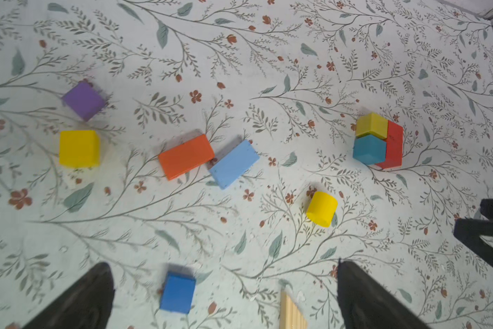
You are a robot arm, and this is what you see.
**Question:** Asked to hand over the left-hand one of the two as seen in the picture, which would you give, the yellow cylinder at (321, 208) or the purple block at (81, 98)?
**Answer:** the purple block

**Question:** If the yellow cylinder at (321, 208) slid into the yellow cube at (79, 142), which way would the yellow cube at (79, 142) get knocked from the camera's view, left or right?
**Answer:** left

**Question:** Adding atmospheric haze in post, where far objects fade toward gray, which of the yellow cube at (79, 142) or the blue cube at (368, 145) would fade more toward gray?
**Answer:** the blue cube

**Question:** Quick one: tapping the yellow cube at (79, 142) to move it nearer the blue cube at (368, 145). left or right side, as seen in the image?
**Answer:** left

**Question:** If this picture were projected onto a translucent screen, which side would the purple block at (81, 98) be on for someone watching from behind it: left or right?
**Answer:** right

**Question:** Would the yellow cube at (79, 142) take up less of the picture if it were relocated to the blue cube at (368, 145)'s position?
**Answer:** yes

